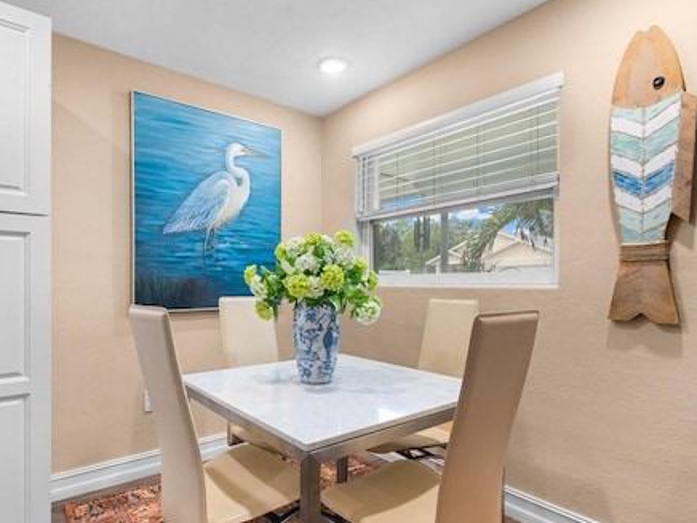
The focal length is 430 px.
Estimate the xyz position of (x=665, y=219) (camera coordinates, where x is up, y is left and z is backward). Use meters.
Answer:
(0.15, -1.14, -1.66)

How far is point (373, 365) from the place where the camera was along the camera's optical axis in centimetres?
204

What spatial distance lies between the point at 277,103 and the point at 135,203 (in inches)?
49.5

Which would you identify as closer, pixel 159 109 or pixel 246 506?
pixel 246 506

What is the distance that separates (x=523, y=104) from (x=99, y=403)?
2.66m

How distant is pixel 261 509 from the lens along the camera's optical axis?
1259mm

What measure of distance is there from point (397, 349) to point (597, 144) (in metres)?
1.50

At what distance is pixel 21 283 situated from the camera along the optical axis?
1.50 metres

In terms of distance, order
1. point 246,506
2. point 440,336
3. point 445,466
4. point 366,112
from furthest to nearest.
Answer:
point 366,112, point 440,336, point 246,506, point 445,466

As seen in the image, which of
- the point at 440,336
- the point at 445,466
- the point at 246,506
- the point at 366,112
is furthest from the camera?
the point at 366,112

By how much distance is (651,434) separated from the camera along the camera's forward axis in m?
1.70

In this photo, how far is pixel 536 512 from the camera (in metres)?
2.00

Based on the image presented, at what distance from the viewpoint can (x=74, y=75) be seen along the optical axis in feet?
7.23

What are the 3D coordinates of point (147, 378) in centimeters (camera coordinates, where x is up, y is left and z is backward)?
(-35, 61, -125)

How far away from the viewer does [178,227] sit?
254 centimetres

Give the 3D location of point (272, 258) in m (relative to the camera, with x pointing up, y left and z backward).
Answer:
(0.02, 0.54, -2.95)

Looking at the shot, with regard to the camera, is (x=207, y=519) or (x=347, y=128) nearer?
(x=207, y=519)

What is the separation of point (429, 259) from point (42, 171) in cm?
203

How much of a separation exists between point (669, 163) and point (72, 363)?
279 cm

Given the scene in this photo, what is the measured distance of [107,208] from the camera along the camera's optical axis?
231 cm

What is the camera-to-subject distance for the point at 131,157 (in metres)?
2.38

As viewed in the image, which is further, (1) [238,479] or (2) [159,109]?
(2) [159,109]

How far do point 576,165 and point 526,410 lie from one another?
44.3 inches
